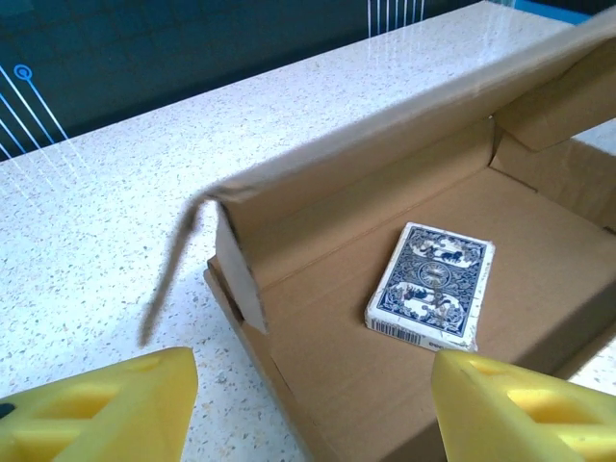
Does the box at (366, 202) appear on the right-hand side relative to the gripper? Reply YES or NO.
YES
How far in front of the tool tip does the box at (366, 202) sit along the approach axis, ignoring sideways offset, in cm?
21.1 cm
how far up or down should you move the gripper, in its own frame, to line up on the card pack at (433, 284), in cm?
7.5 cm down
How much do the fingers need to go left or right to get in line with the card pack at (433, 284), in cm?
8.1 cm right
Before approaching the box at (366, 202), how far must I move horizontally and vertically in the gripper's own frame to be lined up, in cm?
4.1 cm right; 4.4 cm down
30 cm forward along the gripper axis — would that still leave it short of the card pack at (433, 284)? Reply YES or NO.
NO
